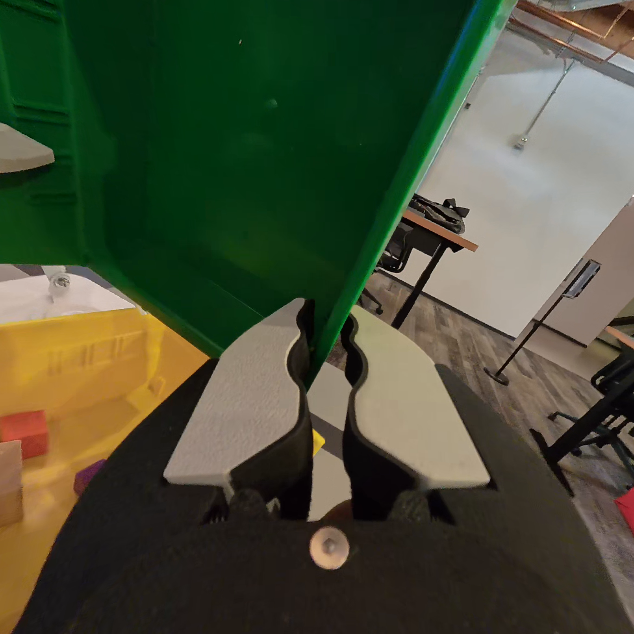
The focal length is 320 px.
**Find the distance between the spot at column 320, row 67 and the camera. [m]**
Close to 0.150 metres.

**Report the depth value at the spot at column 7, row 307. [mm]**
Estimated at 378 millimetres.

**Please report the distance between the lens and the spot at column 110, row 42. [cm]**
Close to 18.1 centimetres.

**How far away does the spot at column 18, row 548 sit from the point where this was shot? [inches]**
8.1 inches.

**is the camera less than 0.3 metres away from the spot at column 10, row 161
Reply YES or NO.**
YES.

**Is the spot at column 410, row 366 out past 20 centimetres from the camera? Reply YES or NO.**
NO.

